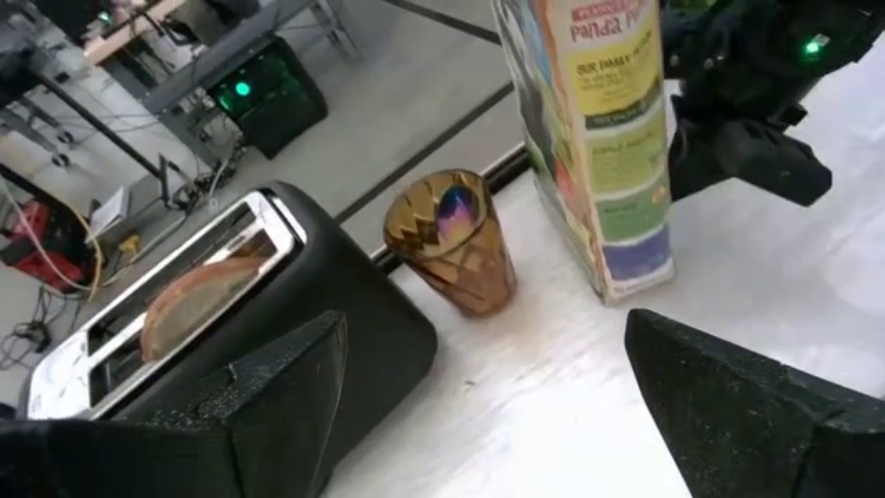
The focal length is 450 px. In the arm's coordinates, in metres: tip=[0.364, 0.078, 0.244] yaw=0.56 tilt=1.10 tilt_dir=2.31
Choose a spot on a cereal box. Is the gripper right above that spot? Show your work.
Cereal box: pixel (629, 235)
Where the gripper would land: below the picture
Offset right in the picture: about 0.065 m
Offset up in the picture: about 0.145 m
Picture right, in the arm's axes = (cos(yaw), sin(yaw)) = (cos(0.56), sin(0.56)) = (0.847, 0.531)
Picture up, in the arm's axes = (-sin(yaw), cos(yaw)) = (-0.531, 0.847)
Move = offset right * picture right + offset up * picture up = 0.065 * (0.847, 0.531) + 0.145 * (-0.531, 0.847) = (-0.022, 0.157) m
Goal = tip + move = (0.364, 0.078) + (-0.022, 0.157) = (0.342, 0.235) m
Distance to move = sqrt((-0.022)^2 + 0.157^2) = 0.159 m
Lined up (within 0.02 m)? 0.159 >= 0.02, so no
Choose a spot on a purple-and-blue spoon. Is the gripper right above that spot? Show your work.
Purple-and-blue spoon: pixel (455, 212)
Where the gripper would land: below the picture
Offset right in the picture: about -0.049 m
Offset up in the picture: about 0.190 m
Picture right, in the arm's axes = (cos(yaw), sin(yaw)) = (cos(0.56), sin(0.56)) = (0.847, 0.531)
Picture up, in the arm's axes = (-sin(yaw), cos(yaw)) = (-0.531, 0.847)
Move = offset right * picture right + offset up * picture up = -0.049 * (0.847, 0.531) + 0.190 * (-0.531, 0.847) = (-0.142, 0.135) m
Goal = tip + move = (0.364, 0.078) + (-0.142, 0.135) = (0.222, 0.213) m
Distance to move = sqrt((-0.142)^2 + 0.135^2) = 0.196 m
Lined up (within 0.02 m)? 0.196 >= 0.02, so no
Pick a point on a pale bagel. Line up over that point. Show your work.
Pale bagel: pixel (195, 296)
Where the gripper would land: below the picture
Offset right in the picture: about -0.188 m
Offset up in the picture: about 0.095 m
Picture right, in the arm's axes = (cos(yaw), sin(yaw)) = (cos(0.56), sin(0.56)) = (0.847, 0.531)
Picture up, in the arm's axes = (-sin(yaw), cos(yaw)) = (-0.531, 0.847)
Move = offset right * picture right + offset up * picture up = -0.188 * (0.847, 0.531) + 0.095 * (-0.531, 0.847) = (-0.210, -0.019) m
Goal = tip + move = (0.364, 0.078) + (-0.210, -0.019) = (0.154, 0.059) m
Distance to move = sqrt((-0.210)^2 + (-0.019)^2) = 0.211 m
Already lined up (within 0.02 m)? 0.211 >= 0.02, so no
